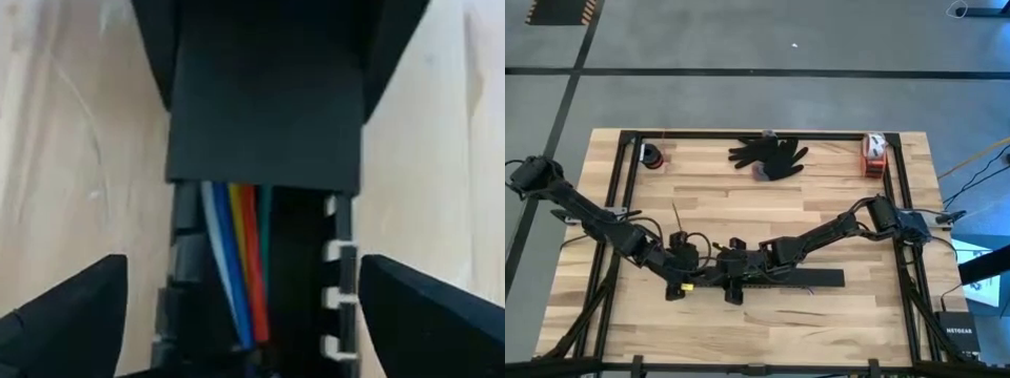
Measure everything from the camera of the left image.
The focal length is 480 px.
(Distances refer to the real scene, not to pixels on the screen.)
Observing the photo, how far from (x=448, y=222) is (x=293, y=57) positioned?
0.098 m

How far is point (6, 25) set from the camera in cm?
16.8

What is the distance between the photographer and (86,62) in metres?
0.172

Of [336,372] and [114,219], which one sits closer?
[336,372]

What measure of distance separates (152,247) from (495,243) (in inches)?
5.11

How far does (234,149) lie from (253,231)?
0.082 feet

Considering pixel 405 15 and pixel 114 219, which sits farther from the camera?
pixel 114 219

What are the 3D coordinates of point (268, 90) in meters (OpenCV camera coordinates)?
(0.004, -0.026, 0.129)

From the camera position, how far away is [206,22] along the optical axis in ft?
0.429

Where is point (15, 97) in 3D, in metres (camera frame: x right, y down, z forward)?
(-0.086, -0.033, 0.164)

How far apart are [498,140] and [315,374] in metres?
0.125

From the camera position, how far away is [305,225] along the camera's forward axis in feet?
0.460

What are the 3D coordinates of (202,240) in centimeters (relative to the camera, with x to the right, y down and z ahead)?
(-1.4, 1.4, 12.7)

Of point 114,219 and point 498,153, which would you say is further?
point 498,153

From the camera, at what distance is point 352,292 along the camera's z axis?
10.2 centimetres

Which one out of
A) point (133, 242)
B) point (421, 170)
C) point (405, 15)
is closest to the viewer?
point (405, 15)

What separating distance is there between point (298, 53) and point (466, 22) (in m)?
0.110

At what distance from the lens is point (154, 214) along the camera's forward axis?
16.7cm

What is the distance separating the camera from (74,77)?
170mm

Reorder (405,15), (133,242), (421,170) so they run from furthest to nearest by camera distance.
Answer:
(421,170) → (133,242) → (405,15)

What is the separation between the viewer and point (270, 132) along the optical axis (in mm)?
127

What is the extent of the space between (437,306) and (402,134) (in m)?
0.125

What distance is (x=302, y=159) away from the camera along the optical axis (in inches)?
4.95
